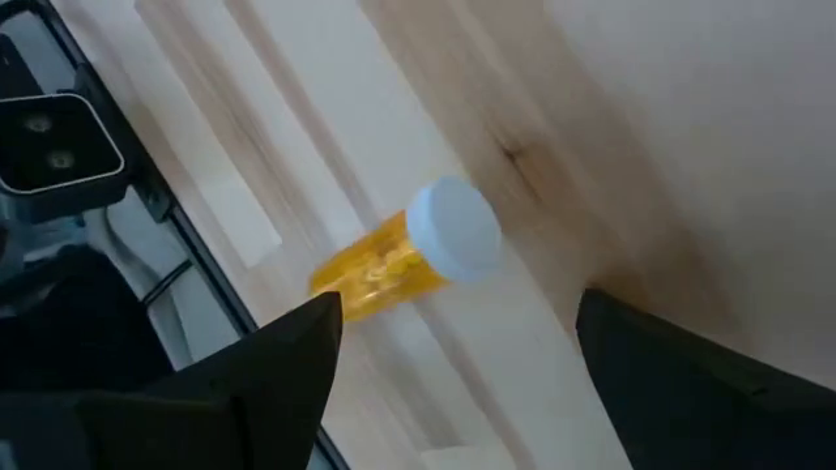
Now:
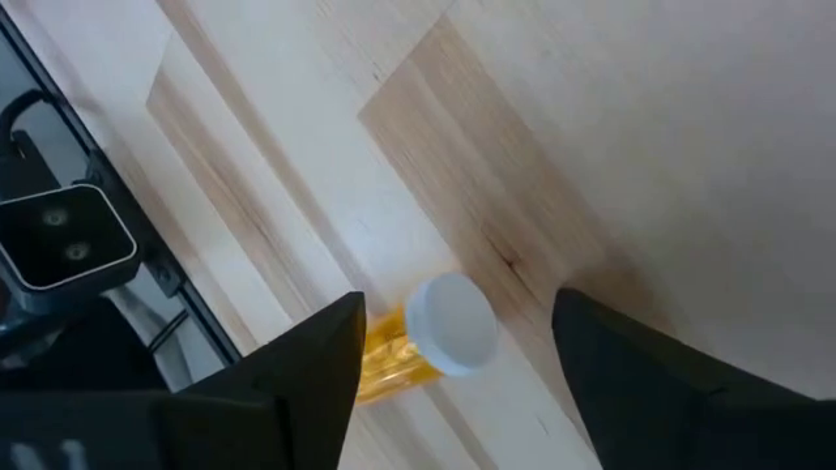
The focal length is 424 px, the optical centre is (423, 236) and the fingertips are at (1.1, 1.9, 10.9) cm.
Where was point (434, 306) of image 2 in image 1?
[434, 213]
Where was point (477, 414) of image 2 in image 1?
[468, 327]
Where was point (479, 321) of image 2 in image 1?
[482, 228]
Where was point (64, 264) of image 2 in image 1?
[47, 170]
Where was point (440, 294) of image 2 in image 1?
[441, 200]
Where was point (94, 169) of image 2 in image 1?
[82, 81]
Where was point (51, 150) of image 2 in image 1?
[38, 63]
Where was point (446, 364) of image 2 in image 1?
[445, 270]
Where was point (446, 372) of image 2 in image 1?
[445, 277]
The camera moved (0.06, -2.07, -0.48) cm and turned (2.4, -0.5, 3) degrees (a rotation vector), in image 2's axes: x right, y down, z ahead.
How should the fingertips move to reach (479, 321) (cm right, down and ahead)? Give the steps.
Match in image 1: (482, 228)
Lens distortion: small
With the camera's turn undone = (482, 228) rotated by (-2.4, 0.5, -3) degrees = (486, 243)
Parallax in y = 243 - 321 = -78 px
Pixels from centre = 243 - 236 = 7 px
Depth = (focal length * move down - pixels from centre * move ahead) / parallax = (424 * (-2.07) - 7 * (-0.48)) / (-78) = (-877.68 - (-3.36)) / (-78) = -874.32 / (-78) = 11.2 cm
Right of the camera = (x - centre x) * depth / focal length = (479 - 423) * 11.2 / 424 = 1.5 cm
Down from the camera = (y - centre y) * depth / focal length = (321 - 236) * 11.2 / 424 = 2.2 cm
From the fingertips = (right, down, depth) - fingertips = (1.5, 2.2, 11.2) - (1.1, 1.9, 10.9) = (0.4, 0.3, 0.3) cm
If I closed now, would that point be between the fingertips? yes
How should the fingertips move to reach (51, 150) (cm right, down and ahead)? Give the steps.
Match in image 1: (38, 63)
Lens distortion: small
With the camera's turn undone = (38, 63) rotated by (-2.4, 0.5, -3) degrees = (43, 104)
Parallax in y = 104 - 150 = -46 px
Pixels from centre = 104 - 236 = -132 px
Depth = (focal length * move down - pixels from centre * move ahead) / parallax = (424 * (-2.07) - (-132) * (-0.48)) / (-46) = (-877.68 - 63.36) / (-46) = -941.04 / (-46) = 20.5 cm
Right of the camera ≈ -18.3 cm
Down from the camera ≈ -4.2 cm
From the fingertips = (right, down, depth) - fingertips = (-18.3, -4.2, 20.5) - (1.1, 1.9, 10.9) = (-19.4, -6.1, 9.6) cm
If I closed now, would that point be between the fingertips? no
